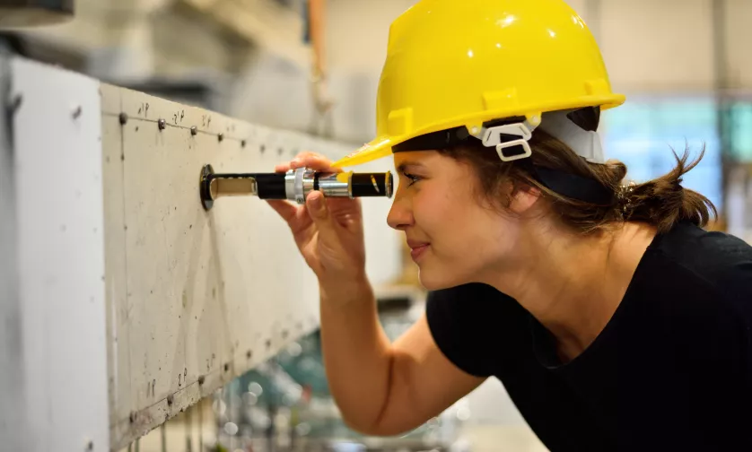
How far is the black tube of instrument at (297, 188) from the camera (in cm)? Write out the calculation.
Edges: (200, 187), (394, 187)
Physical span ≈ 27.7 cm
Span in pixels = 394 − 200 = 194 px
Focal length ≈ 740 px
Depth = focal length × physical span ÷ span in pixels = 740 × 27.7 ÷ 194 = 105.7 cm
